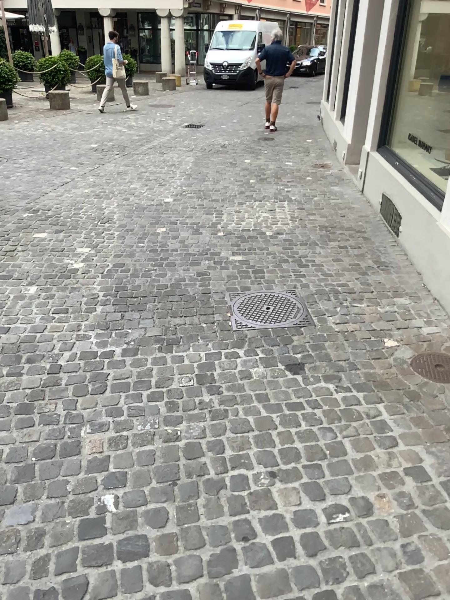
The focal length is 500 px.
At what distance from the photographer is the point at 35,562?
5.44ft

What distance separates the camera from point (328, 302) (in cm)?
335

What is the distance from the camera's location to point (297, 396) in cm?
245

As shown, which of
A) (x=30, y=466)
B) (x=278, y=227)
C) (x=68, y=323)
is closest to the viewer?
(x=30, y=466)

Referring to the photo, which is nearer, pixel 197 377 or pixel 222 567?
pixel 222 567

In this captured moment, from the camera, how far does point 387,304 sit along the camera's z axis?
10.8 feet

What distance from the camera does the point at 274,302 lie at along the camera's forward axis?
11.0 ft

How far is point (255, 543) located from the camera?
1709 mm

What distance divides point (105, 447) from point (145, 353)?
2.44 ft

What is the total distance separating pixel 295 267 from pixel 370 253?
703mm

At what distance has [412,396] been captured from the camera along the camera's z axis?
96.4 inches

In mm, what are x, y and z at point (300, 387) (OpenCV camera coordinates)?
(385, 473, 2523)

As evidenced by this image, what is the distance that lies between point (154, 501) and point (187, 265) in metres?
2.28

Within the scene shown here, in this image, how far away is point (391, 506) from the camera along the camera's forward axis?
1.85m

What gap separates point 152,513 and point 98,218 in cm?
359

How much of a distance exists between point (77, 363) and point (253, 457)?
1156mm

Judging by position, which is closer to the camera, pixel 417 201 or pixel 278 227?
pixel 417 201

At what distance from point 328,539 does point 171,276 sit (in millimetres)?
2354

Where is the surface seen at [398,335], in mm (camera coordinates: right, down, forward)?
(1041, 249, 2967)

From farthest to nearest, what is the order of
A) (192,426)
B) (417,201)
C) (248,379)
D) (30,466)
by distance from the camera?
1. (417,201)
2. (248,379)
3. (192,426)
4. (30,466)

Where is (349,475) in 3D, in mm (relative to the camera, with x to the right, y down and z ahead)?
(499, 726, 1981)

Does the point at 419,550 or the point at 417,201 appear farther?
the point at 417,201

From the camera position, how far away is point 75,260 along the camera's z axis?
13.1ft
